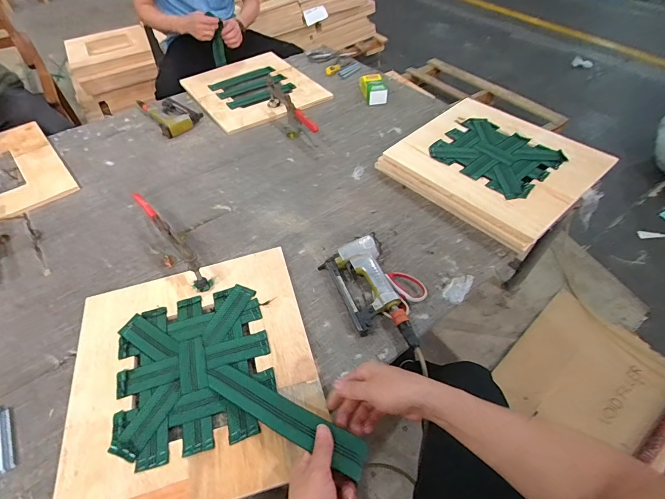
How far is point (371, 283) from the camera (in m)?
0.664
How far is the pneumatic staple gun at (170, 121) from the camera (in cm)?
116.2
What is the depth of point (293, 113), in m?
1.046
